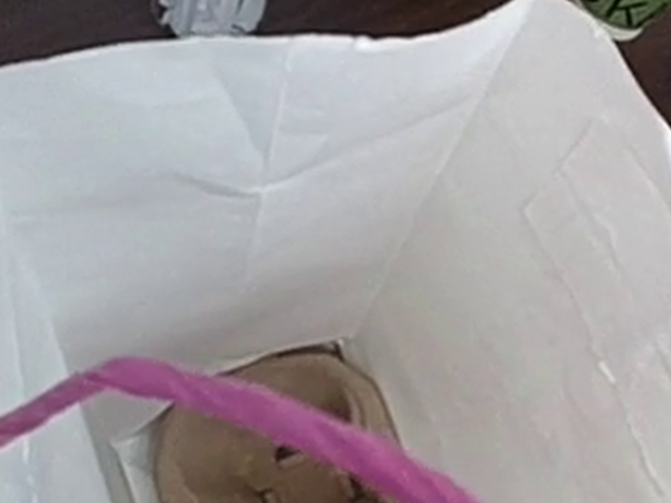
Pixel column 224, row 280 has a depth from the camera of 235 millimeters.
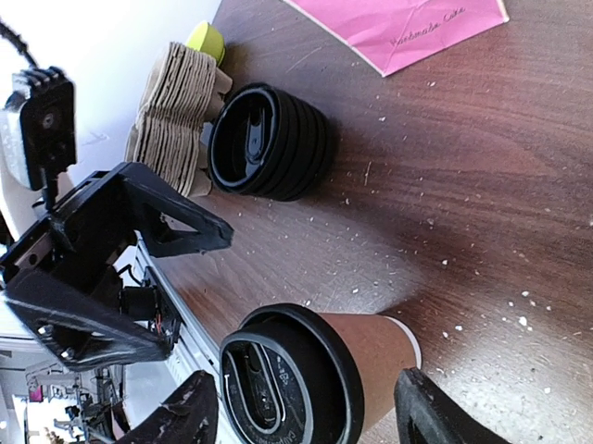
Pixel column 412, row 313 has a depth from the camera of 191 millimeters.
